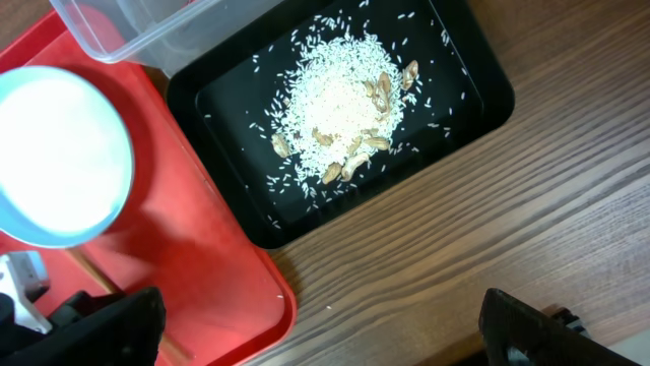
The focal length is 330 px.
Would the hand remain short of the black tray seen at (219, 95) following a 600 millimeters forward move along its axis? Reply YES or NO.
=> NO
What is the lateral distance, with direction, from the gripper tips to the light blue bowl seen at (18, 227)? (in millimeters)
=> Left 337 millimeters
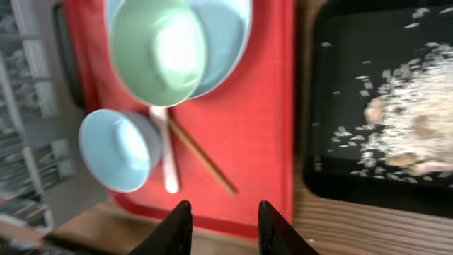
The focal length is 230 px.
Would the hand remain short of the black tray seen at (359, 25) following a 100 millimeters forward move along its axis? Reply YES or NO.
=> YES
What is the lateral distance, with direction, from the gripper tips to the mint-green bowl seen at (158, 40)? (in millimeters)
=> Left 84 millimeters
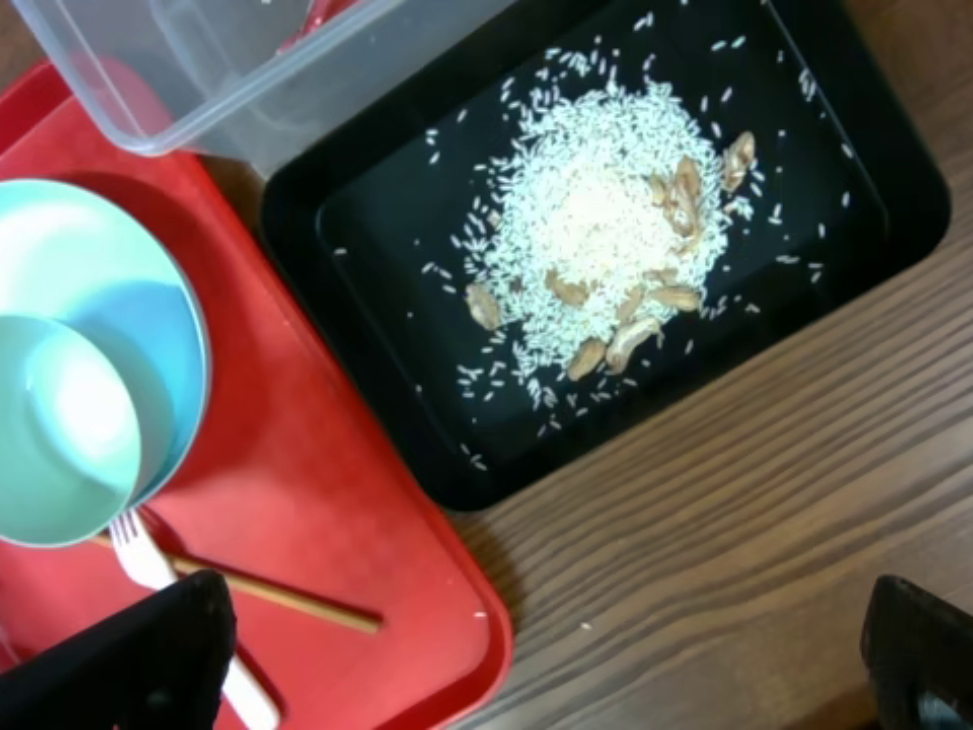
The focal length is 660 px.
Would the hand remain short of the black tray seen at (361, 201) following a 200 millimeters forward move along its axis? Reply YES or NO.
=> YES
What is the lateral distance, with direction, from the gripper tips to the white fork? (in millimeters)
=> Left 229 millimeters
